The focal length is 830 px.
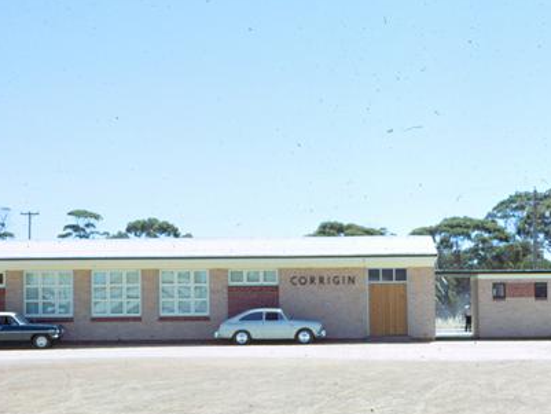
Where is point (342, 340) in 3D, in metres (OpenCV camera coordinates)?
(2.70, 5.36, 33.09)

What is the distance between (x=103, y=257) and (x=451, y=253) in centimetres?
3891

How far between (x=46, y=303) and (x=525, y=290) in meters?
20.1

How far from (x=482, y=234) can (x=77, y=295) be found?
4082cm

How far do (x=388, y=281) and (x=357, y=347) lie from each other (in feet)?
18.4

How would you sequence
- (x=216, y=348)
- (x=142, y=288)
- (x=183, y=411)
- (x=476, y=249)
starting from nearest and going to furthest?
(x=183, y=411), (x=216, y=348), (x=142, y=288), (x=476, y=249)

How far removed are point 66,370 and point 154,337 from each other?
580 inches

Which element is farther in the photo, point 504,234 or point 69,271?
point 504,234

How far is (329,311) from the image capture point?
34.0m

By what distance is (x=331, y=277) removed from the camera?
34107 millimetres

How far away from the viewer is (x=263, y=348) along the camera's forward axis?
29.2 m

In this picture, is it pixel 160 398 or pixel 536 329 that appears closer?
pixel 160 398

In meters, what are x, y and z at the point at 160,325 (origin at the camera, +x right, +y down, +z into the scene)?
(-4.68, 4.85, 34.45)

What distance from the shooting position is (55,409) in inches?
499

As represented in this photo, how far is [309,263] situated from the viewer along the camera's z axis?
34.0 meters

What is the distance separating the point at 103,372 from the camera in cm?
1917

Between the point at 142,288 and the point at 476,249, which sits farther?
the point at 476,249

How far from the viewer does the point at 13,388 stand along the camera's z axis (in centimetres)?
1580

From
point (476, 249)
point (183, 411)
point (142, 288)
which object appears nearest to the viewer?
point (183, 411)

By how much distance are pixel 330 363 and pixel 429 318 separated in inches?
533

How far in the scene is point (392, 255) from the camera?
33664 millimetres

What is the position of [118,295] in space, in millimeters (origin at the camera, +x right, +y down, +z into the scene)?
(-6391, 3647, 34889)

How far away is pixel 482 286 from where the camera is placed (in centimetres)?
3479
